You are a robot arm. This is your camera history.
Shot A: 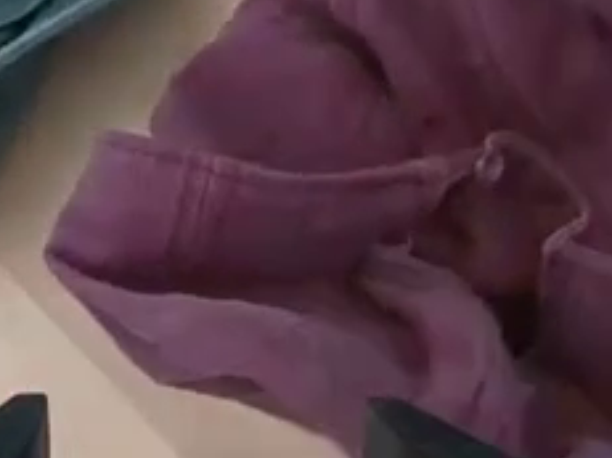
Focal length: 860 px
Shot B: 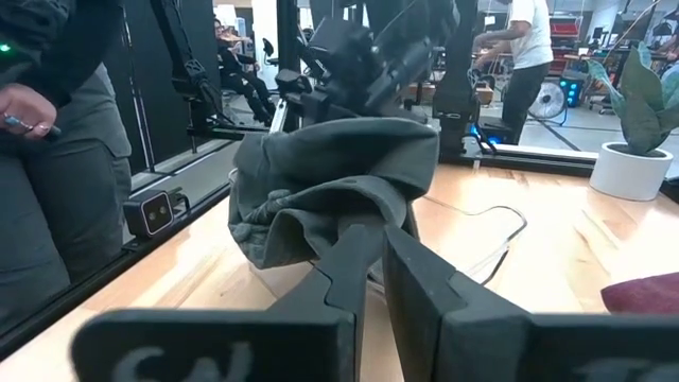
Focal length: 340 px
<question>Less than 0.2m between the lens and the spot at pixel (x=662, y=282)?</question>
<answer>no</answer>
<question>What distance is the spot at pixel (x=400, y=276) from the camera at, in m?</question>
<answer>Its depth is about 0.084m.</answer>
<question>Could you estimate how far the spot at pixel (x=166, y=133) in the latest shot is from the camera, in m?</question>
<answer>3.318m or so.</answer>
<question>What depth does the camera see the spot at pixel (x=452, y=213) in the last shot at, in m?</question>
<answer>Depth: 0.546m.</answer>
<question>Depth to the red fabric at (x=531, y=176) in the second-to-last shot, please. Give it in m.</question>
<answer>About 0.250m from the camera.</answer>
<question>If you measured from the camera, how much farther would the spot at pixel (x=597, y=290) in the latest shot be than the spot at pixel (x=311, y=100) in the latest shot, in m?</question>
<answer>Approximately 0.057m.</answer>
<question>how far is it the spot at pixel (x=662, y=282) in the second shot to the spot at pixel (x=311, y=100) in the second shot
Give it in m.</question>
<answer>Approximately 0.412m.</answer>
